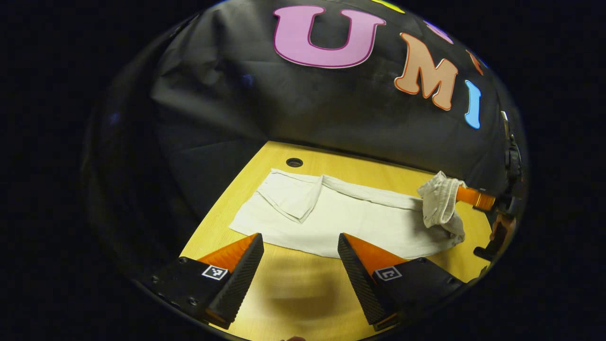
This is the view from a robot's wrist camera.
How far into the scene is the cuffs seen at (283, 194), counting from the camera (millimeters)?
356
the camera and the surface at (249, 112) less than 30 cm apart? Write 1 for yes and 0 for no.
0
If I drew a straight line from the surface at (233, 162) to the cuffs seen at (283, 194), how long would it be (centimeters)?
35.3
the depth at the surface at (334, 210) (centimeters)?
32.4
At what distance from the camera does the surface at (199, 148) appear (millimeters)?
468
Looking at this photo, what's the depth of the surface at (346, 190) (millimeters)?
367
